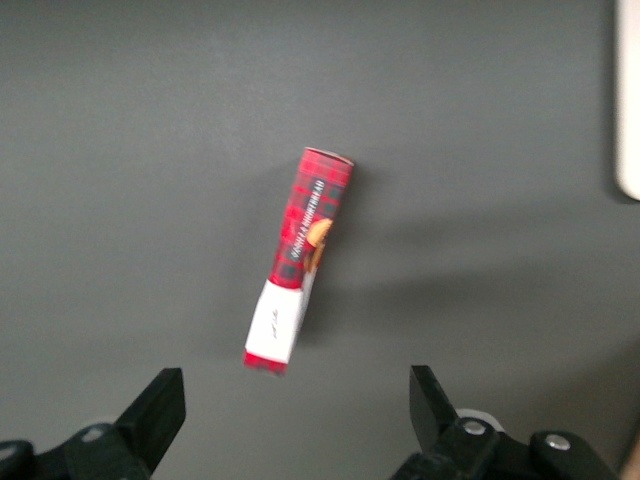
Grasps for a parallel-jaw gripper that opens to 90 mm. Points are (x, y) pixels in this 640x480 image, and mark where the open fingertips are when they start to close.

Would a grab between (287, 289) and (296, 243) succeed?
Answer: No

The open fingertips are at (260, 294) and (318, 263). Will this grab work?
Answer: No

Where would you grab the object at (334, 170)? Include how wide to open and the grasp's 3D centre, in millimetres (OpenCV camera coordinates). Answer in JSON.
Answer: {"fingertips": [[266, 253], [320, 270]], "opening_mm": 53, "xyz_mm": [-28, 16, 363]}

